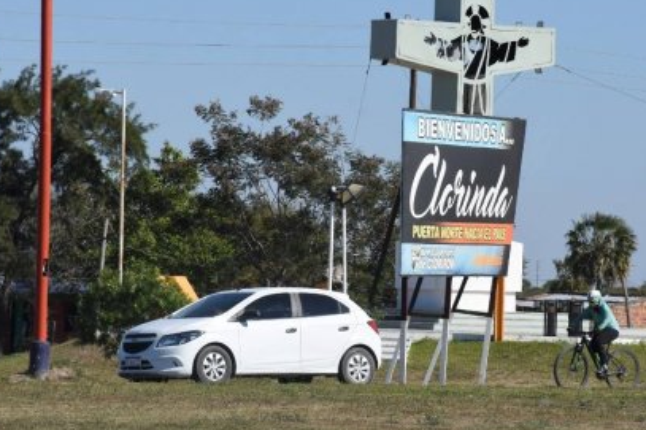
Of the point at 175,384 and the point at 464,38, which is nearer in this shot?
the point at 175,384

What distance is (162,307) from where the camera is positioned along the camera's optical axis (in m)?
36.6

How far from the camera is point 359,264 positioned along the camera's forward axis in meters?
64.5

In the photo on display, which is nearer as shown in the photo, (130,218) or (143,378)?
(143,378)

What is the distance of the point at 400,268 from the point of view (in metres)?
26.0

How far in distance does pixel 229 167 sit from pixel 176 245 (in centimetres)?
457

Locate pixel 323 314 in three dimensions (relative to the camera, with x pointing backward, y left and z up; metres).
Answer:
(-25.47, 0.00, -1.47)

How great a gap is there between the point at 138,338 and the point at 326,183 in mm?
37281

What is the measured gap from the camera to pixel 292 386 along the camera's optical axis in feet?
74.0

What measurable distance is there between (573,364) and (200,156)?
37.2 meters

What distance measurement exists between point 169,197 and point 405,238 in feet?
137

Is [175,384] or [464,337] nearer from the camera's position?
[175,384]

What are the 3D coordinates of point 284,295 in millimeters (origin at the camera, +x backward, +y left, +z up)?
(-25288, 557, -1184)

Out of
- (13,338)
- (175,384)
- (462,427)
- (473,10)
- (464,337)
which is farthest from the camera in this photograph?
(13,338)

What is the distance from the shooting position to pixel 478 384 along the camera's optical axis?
26.4 m

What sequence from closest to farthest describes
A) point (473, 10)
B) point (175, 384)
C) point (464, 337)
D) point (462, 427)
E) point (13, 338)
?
1. point (462, 427)
2. point (175, 384)
3. point (473, 10)
4. point (464, 337)
5. point (13, 338)

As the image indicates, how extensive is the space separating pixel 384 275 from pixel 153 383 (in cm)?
4009

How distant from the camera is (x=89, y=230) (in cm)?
6689

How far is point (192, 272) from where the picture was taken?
214 ft

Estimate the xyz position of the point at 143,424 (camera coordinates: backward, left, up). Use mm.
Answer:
(-17504, 1811, -2117)

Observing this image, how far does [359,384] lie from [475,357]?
11249 millimetres

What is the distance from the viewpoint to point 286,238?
6248 centimetres

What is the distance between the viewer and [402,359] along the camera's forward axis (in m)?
26.5
